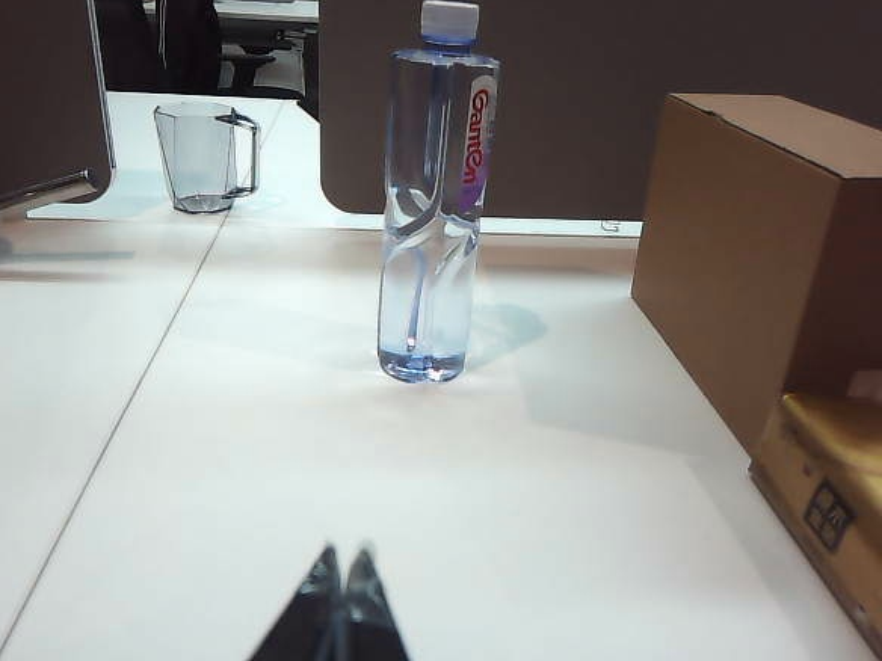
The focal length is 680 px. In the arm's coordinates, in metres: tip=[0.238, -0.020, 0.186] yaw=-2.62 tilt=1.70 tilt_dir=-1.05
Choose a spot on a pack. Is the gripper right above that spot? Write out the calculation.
Pack: pixel (828, 467)
Going straight down, the gripper lands: below the picture
Error right in the picture ~ 0.207 m
Error up in the picture ~ 0.199 m
Picture right, in the arm's axes = (cos(yaw), sin(yaw)) = (cos(-2.62), sin(-2.62)) = (-0.867, -0.498)
Picture up, in the arm's axes = (-sin(yaw), cos(yaw)) = (0.498, -0.867)
Move = error right * picture right + error up * picture up = 0.207 * (-0.867, -0.498) + 0.199 * (0.498, -0.867) = (-0.080, -0.276) m
Target = tip + move = (0.238, -0.020) + (-0.080, -0.276) = (0.158, -0.296) m
Length of the move = sqrt((-0.080)**2 + (-0.276)**2) = 0.287 m
Lined up (within 0.02 m)? 0.287 >= 0.02, so no
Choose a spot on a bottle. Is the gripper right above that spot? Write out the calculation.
Bottle: pixel (434, 193)
Going straight down, the gripper lands: below the picture
Error right in the picture ~ 0.021 m
Error up in the picture ~ 0.326 m
Picture right, in the arm's axes = (cos(yaw), sin(yaw)) = (cos(-2.62), sin(-2.62)) = (-0.867, -0.498)
Picture up, in the arm's axes = (-sin(yaw), cos(yaw)) = (0.498, -0.867)
Move = error right * picture right + error up * picture up = 0.021 * (-0.867, -0.498) + 0.326 * (0.498, -0.867) = (0.144, -0.293) m
Target = tip + move = (0.238, -0.020) + (0.144, -0.293) = (0.382, -0.313) m
Length of the move = sqrt(0.144**2 + (-0.293)**2) = 0.326 m
Lined up (within 0.02 m)? 0.326 >= 0.02, so no
